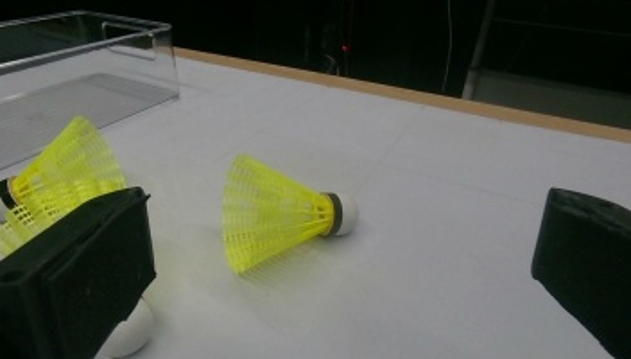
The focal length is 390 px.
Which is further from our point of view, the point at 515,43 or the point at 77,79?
the point at 515,43

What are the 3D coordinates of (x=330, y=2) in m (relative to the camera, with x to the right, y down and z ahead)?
(0.055, -0.651, 1.453)

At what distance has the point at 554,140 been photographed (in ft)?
1.222

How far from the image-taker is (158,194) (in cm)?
27.8

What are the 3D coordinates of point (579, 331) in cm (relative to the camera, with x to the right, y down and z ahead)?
(13.1, 7.5, 19.2)

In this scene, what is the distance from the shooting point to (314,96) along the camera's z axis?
0.449 meters

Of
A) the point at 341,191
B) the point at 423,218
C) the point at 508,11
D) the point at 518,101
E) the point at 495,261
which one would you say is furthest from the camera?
the point at 518,101

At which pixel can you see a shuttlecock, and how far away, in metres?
(276,214), 0.211 metres

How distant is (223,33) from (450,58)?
2.589 ft

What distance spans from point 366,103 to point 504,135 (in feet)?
0.473

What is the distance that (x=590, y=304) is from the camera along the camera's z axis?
0.073 meters

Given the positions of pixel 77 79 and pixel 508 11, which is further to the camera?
pixel 508 11

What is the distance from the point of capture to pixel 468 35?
1293mm

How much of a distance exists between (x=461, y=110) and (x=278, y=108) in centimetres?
19.8

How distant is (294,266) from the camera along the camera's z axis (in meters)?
0.222

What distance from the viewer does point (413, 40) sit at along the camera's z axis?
1387mm

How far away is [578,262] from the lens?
0.075 meters

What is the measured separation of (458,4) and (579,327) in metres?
1.283
